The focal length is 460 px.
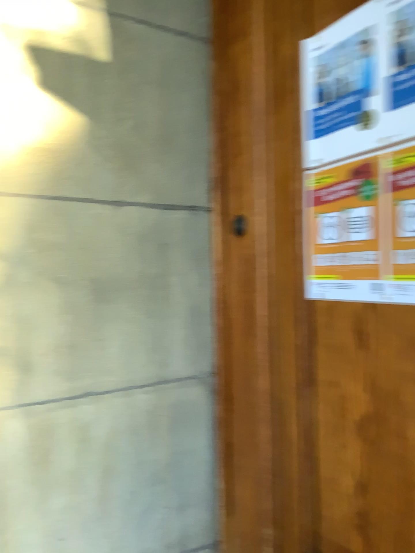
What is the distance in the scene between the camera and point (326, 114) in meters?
1.03

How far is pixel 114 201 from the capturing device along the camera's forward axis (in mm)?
1231

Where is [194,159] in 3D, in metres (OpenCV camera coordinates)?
(-0.04, -0.33, 1.37)

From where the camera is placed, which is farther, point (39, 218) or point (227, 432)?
point (227, 432)

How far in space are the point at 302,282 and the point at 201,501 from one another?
0.76 m

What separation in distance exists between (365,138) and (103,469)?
40.5 inches

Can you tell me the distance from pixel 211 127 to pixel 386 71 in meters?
0.61

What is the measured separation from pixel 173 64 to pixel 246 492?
1.26 metres

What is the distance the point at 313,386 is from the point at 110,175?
0.75 meters

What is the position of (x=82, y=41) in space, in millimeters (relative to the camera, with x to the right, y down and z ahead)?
(-321, -593, 1184)

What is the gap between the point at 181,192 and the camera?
134 cm

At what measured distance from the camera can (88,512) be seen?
46.7 inches

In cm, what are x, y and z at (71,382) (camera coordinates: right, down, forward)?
(-34, 28, 117)

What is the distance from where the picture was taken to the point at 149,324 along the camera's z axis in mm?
1285

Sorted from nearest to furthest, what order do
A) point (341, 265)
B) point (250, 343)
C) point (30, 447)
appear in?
point (341, 265) → point (30, 447) → point (250, 343)

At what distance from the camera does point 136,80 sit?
1.27 meters

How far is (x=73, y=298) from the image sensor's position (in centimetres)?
117

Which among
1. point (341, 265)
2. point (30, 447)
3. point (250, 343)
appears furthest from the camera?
point (250, 343)

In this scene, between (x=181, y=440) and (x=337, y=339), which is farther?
(x=181, y=440)

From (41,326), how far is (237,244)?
58 centimetres

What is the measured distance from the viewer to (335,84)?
1.01 metres

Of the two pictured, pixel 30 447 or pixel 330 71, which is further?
pixel 30 447

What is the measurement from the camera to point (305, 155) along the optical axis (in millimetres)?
1082
